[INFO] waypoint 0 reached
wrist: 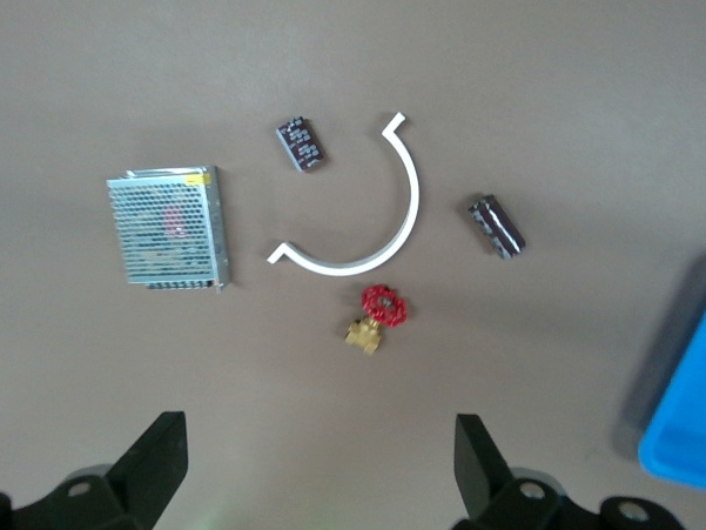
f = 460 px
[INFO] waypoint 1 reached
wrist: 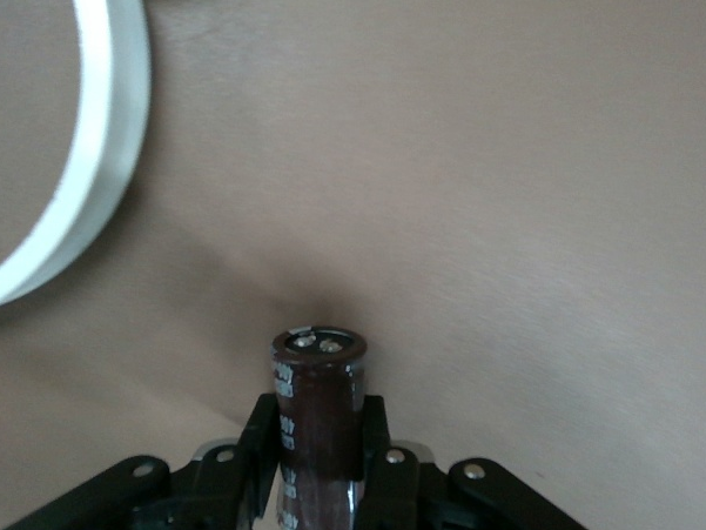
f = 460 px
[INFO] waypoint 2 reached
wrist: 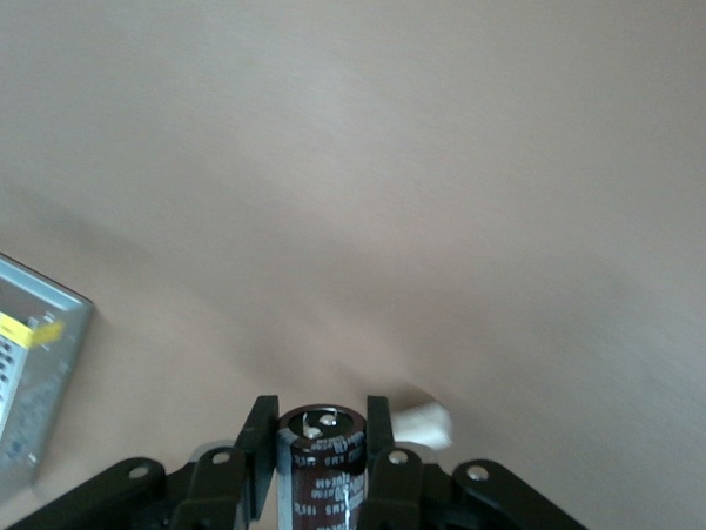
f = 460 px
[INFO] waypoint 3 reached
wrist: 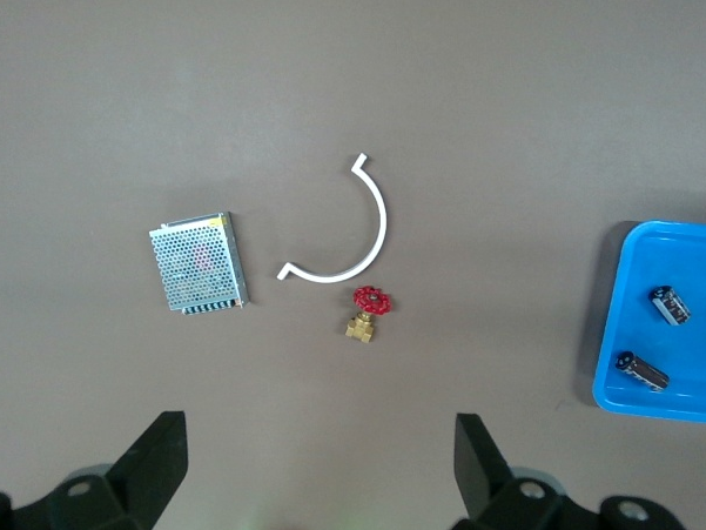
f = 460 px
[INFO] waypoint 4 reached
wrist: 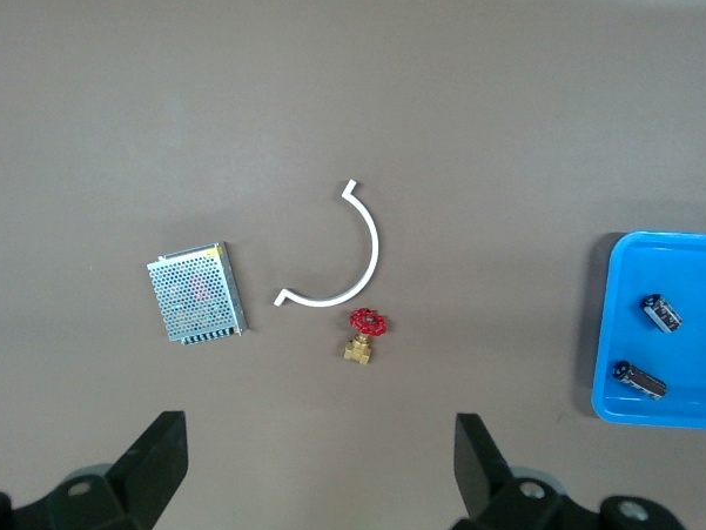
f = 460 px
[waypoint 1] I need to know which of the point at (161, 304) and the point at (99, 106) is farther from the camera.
point at (161, 304)
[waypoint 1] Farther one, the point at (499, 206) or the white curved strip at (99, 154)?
point at (499, 206)
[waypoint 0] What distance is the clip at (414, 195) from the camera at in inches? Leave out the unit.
17.6
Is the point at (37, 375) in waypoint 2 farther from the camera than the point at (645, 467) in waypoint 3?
Nope.
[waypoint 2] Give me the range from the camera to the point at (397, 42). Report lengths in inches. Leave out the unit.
8.1
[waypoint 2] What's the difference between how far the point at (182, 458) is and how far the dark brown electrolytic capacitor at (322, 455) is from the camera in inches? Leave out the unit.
4.7
